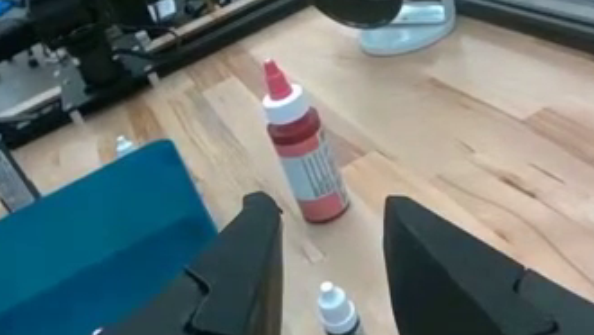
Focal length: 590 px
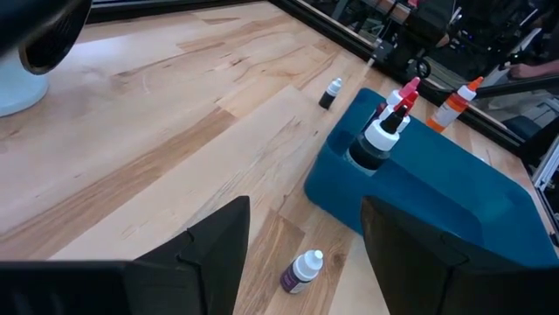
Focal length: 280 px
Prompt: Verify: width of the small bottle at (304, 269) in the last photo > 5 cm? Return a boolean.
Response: false

